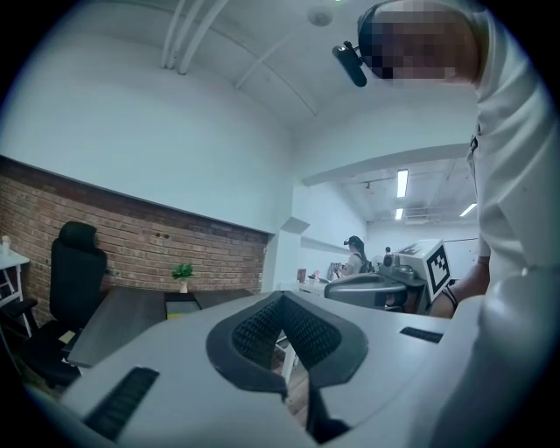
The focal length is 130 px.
which is deeper the red brick wall at (176,246) or point (362,134)
A. the red brick wall at (176,246)
B. point (362,134)
B

which is deeper point (309,231) or point (251,195)
A. point (309,231)
B. point (251,195)
A

which is deeper point (350,122) or point (226,314)
A. point (226,314)
B. point (350,122)
B

which is deeper point (195,205) or point (242,158)
A. point (195,205)
B. point (242,158)
B

How distant is the red brick wall at (176,246) from point (195,205)?
A. 38.7 cm
B. 112.6 cm
C. 22.7 cm
D. 66.0 cm
A

dist point (350,122) to point (226,314)?
A. 41.4 cm
B. 196.2 cm
C. 90.1 cm
B

